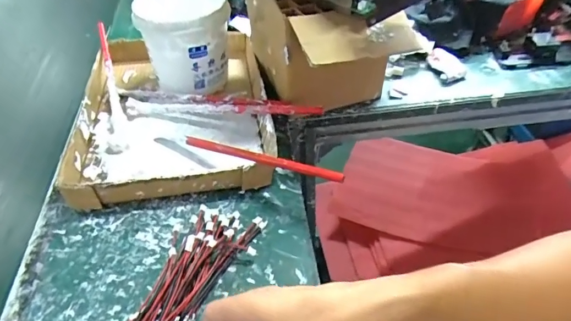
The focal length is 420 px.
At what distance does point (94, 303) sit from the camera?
0.380 meters

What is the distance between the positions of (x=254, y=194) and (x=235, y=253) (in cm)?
8.1

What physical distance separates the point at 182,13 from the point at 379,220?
0.675 m

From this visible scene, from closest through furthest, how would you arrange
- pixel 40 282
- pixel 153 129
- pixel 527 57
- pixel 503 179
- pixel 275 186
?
1. pixel 40 282
2. pixel 275 186
3. pixel 153 129
4. pixel 527 57
5. pixel 503 179

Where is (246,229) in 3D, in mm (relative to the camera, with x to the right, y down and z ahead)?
(-41, 71, 432)

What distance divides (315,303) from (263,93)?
0.345 m

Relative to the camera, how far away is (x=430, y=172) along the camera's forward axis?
3.523ft

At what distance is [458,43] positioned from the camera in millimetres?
645

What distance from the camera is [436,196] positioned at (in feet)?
3.478

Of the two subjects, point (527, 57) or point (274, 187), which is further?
point (527, 57)

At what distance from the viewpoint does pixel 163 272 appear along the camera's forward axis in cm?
40.1

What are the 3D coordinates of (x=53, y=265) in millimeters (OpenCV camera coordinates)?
(-227, 103, 409)

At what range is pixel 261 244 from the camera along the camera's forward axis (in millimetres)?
420

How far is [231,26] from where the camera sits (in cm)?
71.5

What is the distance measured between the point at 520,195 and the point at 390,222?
0.336 metres

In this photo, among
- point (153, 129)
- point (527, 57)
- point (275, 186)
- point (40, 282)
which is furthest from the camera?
point (527, 57)

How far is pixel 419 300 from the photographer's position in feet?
0.880

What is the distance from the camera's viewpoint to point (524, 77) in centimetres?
60.0

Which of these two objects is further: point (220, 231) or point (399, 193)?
point (399, 193)

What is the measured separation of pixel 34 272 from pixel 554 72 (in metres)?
0.698

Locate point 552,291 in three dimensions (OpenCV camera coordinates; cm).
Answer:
(18.9, 9.3, 29.7)

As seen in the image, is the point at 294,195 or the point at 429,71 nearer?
the point at 294,195

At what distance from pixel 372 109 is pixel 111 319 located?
1.308ft
